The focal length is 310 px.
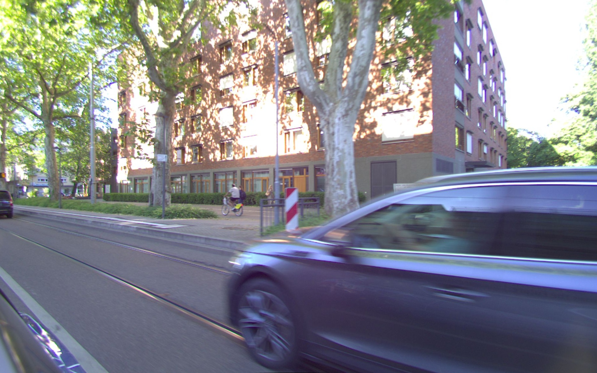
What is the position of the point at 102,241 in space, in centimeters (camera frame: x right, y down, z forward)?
(-615, 177, 996)

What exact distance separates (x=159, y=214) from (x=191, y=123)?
2132cm

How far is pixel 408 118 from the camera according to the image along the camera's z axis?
18.6 meters

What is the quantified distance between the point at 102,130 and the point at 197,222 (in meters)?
54.8

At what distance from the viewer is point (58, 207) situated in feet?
79.0

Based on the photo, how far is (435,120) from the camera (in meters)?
18.4

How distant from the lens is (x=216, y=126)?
3048 cm

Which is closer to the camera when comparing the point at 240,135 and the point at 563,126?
the point at 240,135

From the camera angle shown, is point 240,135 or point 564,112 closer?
point 240,135

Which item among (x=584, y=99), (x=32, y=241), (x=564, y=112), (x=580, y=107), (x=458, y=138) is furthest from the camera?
(x=564, y=112)

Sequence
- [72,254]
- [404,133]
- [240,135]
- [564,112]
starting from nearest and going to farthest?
[72,254]
[404,133]
[240,135]
[564,112]

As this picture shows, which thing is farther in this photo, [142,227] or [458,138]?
[458,138]

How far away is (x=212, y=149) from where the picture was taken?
3090 centimetres

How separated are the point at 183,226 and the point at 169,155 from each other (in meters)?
6.23

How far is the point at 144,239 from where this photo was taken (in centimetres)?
933

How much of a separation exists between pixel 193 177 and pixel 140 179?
12.1 metres

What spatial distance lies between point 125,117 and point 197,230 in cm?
4192

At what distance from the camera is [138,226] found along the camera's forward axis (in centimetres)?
1105

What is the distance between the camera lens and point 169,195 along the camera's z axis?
50.6 feet

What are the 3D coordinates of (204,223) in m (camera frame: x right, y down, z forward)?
(-3.63, 1.49, 12.60)

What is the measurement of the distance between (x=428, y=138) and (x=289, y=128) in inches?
419

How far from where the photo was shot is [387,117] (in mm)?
19416

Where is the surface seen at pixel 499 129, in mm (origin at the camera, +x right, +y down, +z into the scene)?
(29756, -7833, 44813)
